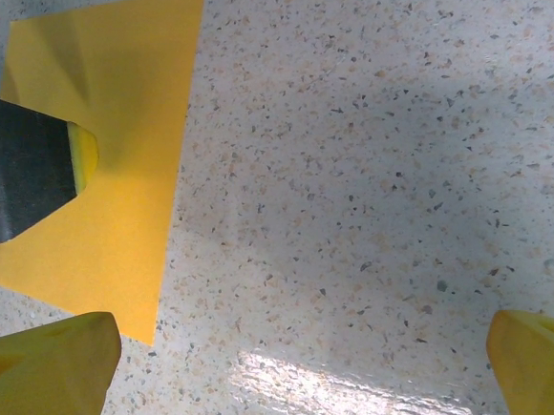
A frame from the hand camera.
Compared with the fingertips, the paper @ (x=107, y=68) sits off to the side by 12 cm left.
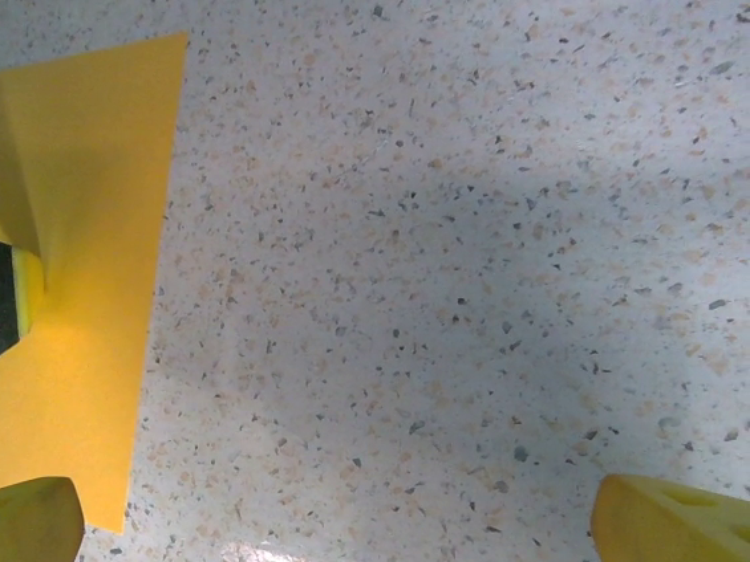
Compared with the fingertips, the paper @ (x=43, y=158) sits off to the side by 13 cm left.
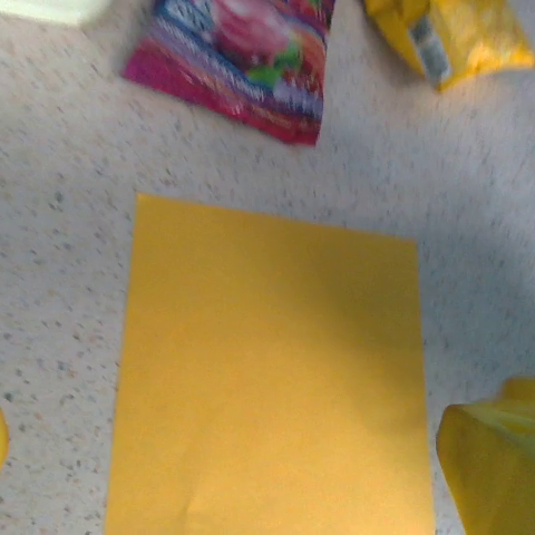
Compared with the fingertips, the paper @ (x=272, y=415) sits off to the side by 3 cm right.
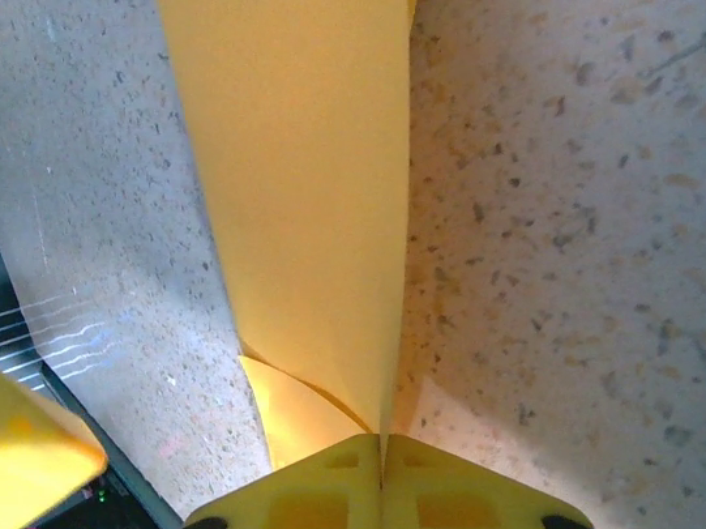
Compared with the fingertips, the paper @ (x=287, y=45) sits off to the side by 2 cm left.
